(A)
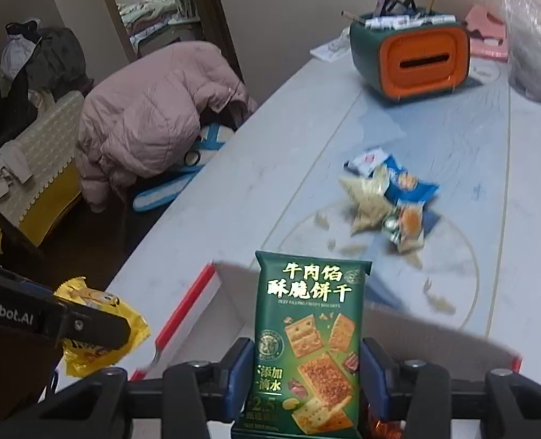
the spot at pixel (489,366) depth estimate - 0.26 m
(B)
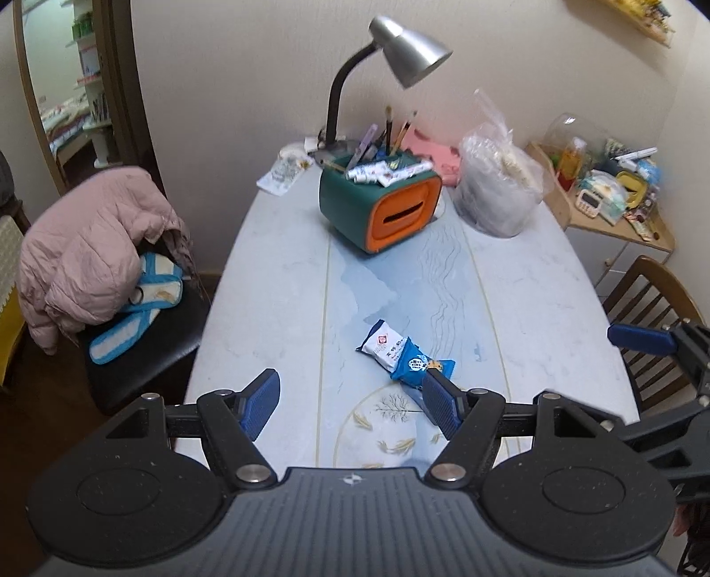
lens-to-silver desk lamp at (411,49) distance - 0.51 m
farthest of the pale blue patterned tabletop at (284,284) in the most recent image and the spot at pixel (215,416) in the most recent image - the pale blue patterned tabletop at (284,284) in the most recent image
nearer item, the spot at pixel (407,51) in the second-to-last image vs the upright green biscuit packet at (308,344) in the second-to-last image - the upright green biscuit packet at (308,344) in the second-to-last image
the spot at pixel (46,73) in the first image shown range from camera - 1.65 m
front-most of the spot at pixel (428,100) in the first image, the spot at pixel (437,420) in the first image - the spot at pixel (437,420) in the first image
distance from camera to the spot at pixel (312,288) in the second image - 0.56 m
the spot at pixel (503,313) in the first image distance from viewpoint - 0.36 m
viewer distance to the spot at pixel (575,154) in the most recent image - 0.72 m
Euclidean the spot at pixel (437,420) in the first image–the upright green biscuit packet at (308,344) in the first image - 0.08 m
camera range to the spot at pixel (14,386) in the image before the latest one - 1.26 m
